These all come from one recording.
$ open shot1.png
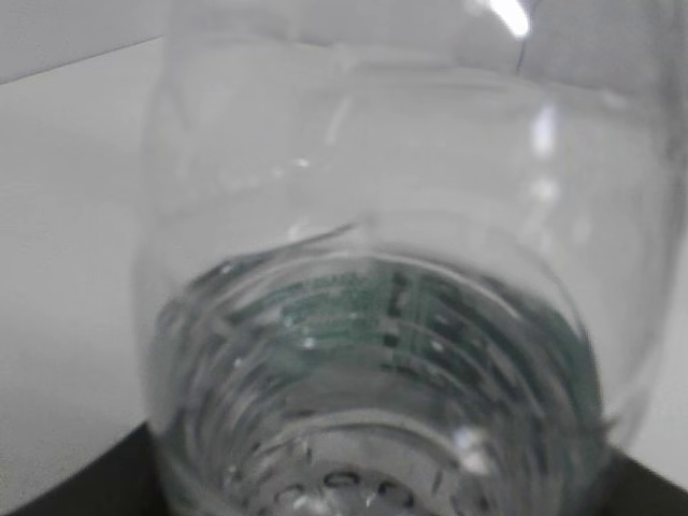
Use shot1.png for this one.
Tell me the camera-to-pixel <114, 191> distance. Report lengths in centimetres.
27.3
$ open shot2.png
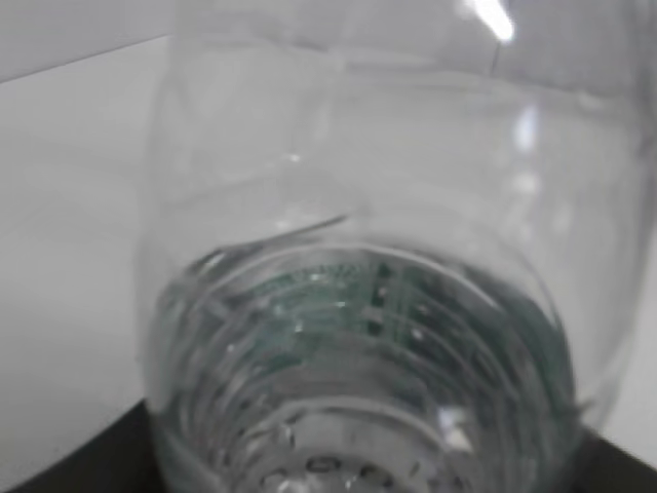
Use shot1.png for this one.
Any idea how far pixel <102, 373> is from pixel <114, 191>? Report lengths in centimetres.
12.4
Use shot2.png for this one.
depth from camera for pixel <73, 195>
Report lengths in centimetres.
26.1
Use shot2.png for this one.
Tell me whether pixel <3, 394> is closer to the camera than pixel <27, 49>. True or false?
true
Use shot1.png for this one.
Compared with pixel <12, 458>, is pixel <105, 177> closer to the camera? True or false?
false
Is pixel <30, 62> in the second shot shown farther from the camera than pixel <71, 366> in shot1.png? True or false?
true
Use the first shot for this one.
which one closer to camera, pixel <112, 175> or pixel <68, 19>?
pixel <112, 175>
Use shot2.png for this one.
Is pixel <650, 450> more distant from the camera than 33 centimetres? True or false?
false
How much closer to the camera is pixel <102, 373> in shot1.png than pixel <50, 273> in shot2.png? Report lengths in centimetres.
3.3
